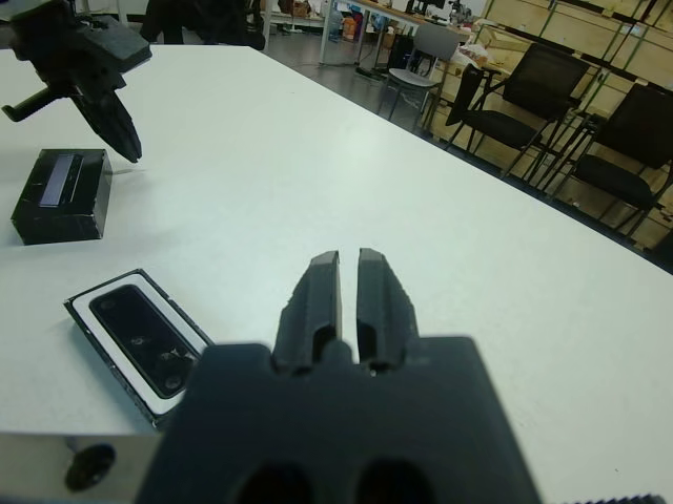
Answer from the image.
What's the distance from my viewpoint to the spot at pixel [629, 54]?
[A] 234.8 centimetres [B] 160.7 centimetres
B

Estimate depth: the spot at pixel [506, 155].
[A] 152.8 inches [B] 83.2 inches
B

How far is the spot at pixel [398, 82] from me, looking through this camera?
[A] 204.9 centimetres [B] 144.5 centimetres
A

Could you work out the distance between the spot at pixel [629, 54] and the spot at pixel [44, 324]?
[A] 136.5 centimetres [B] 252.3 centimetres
B

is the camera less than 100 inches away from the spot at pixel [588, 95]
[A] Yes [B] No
A

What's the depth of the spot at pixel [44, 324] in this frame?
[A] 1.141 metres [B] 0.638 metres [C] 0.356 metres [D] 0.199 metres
D

